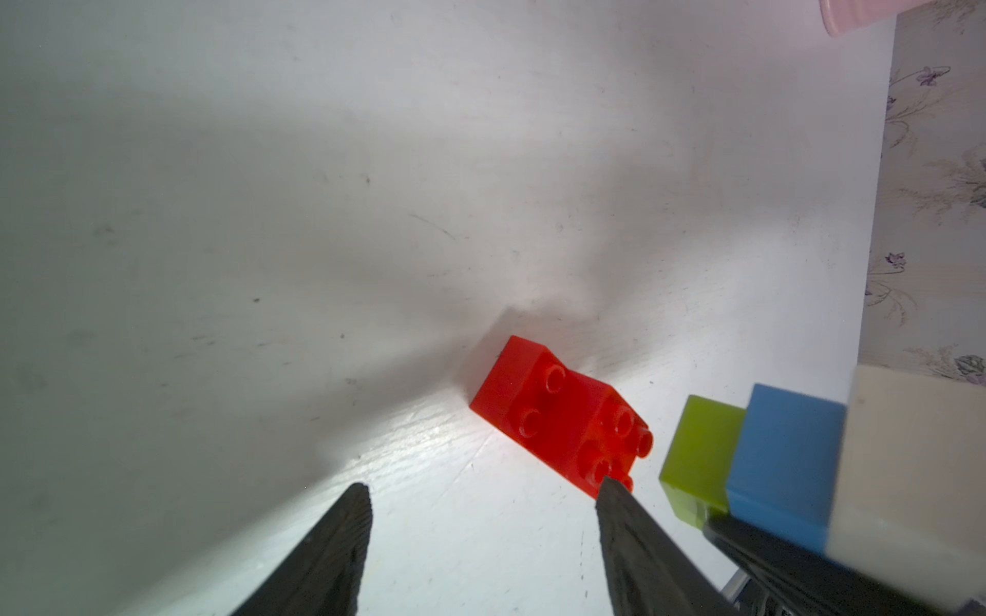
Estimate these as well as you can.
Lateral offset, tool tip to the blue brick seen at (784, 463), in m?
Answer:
Right: 0.083 m.
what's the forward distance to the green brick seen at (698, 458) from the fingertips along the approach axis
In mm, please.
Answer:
19 mm.
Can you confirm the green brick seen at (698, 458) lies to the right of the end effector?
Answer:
Yes.
